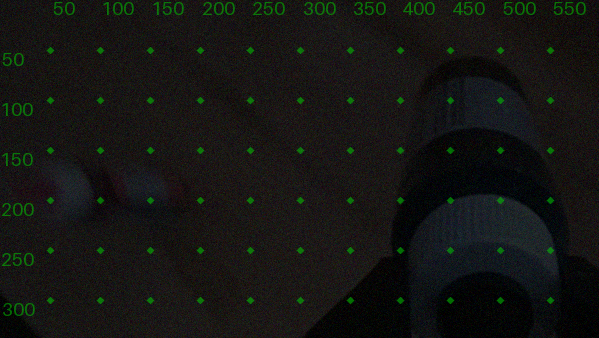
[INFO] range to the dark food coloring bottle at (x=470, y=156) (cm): 11.2
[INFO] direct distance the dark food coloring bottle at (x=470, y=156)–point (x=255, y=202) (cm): 31.2
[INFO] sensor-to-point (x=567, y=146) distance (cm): 33.3
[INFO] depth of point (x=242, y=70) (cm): 43.0
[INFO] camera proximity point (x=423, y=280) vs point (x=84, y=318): point (x=423, y=280)
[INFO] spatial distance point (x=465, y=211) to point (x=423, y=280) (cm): 1.4
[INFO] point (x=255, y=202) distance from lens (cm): 41.7
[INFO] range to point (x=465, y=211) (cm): 10.1
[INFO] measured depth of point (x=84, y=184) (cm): 36.5
